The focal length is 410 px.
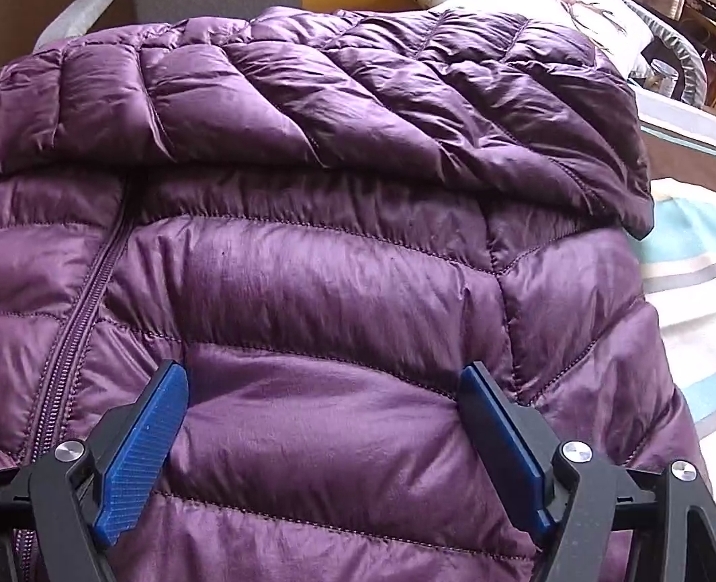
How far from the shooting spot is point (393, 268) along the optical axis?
0.138 metres

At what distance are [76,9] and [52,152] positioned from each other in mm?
570

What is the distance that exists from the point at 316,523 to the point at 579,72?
227mm

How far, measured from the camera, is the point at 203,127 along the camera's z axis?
5.87 inches

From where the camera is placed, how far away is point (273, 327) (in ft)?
0.402

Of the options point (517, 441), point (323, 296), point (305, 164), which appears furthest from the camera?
point (305, 164)

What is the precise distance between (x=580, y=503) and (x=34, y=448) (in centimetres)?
13.5

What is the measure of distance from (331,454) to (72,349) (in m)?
0.085

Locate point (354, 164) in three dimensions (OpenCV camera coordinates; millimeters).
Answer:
(-1, -49, 157)

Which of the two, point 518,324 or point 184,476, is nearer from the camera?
point 184,476

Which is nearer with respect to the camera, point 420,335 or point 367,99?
point 420,335

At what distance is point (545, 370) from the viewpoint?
12.4cm

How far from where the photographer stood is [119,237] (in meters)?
0.141

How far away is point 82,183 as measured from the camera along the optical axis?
149 millimetres

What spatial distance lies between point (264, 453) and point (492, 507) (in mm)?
64

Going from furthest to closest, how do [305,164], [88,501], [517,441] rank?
1. [305,164]
2. [517,441]
3. [88,501]

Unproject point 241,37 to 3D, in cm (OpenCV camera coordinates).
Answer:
(-6.1, -13.6, 18.7)

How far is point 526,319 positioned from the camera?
133 millimetres

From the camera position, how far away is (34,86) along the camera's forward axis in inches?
5.96

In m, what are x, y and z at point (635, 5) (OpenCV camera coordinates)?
(0.708, -0.673, 0.665)

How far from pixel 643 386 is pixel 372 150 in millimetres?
135

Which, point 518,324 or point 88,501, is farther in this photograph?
point 518,324

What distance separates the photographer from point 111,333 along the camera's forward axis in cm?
11.6
